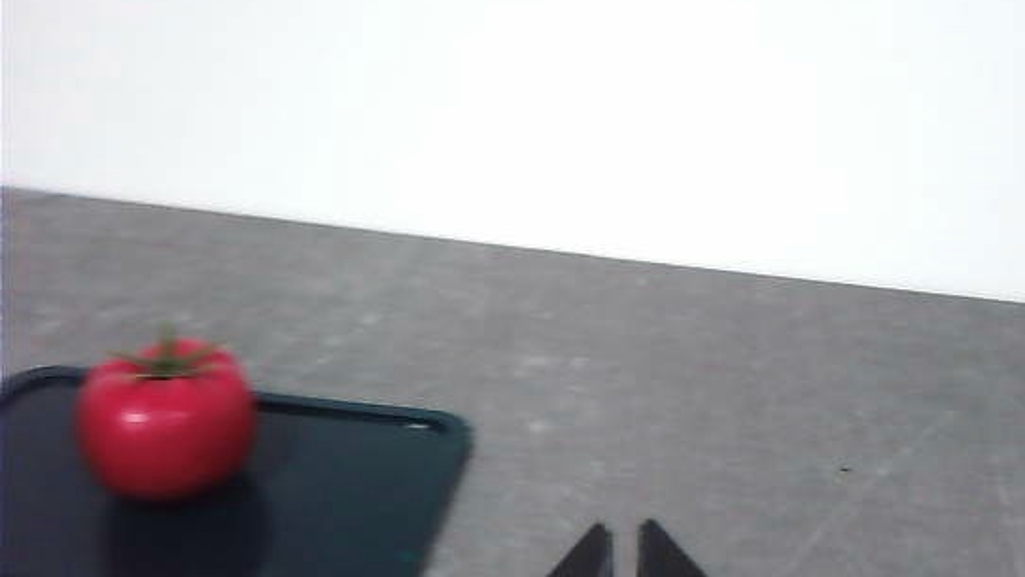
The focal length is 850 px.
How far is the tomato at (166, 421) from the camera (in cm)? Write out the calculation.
Physical size ≈ 7.3 cm
Edge pixels: (137, 353), (196, 491)
Apparent size = sqrt((196 - 137)^2 + (491 - 353)^2) = 150 px
Depth = focal length * physical size / apparent size = 850 * 7.3 / 150 = 41.4 cm
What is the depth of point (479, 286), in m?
0.684
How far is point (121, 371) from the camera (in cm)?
40.4
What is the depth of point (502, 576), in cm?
40.7
